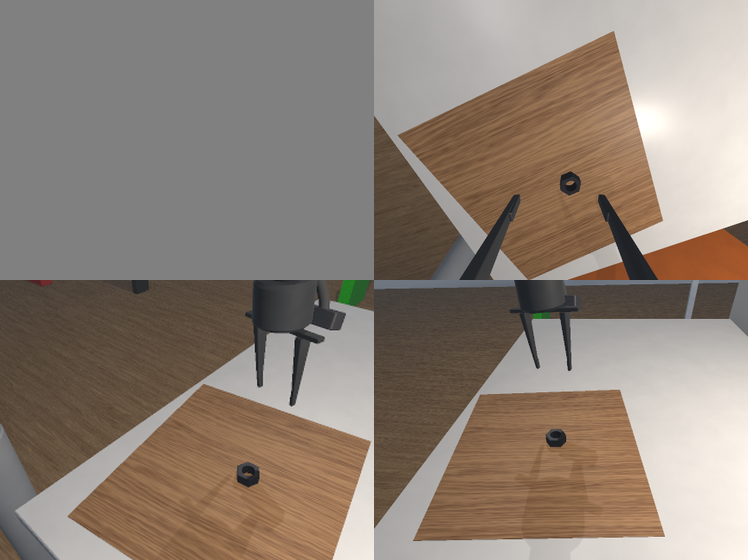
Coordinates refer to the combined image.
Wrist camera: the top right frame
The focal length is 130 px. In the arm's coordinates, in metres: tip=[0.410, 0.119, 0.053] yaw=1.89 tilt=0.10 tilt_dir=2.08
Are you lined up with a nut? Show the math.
Nut: at (572, 187)
Going straight down, the gripper lands at: (552, 148)
Offset right in the image ≈ 0.033 m
Offset up in the image ≈ -0.071 m
Image right, in the arm's axes = (cos(yaw), sin(yaw)) = (cos(1.89), sin(1.89)) = (-0.314, 0.949)
Image up, in the arm's axes = (-sin(yaw), cos(yaw)) = (-0.949, -0.314)
Move = offset right × image right + offset up × image up = 0.033 × (-0.314, 0.949) + (-0.071) × (-0.949, -0.314) = (0.057, 0.054) m
Target = tip + move = (0.410, 0.119) + (0.057, 0.054) = (0.467, 0.173) m
Length of the move = √(0.057² + 0.054²) = 0.079 m
Lined up (within 0.02 m)? 0.079 ≥ 0.02, so no
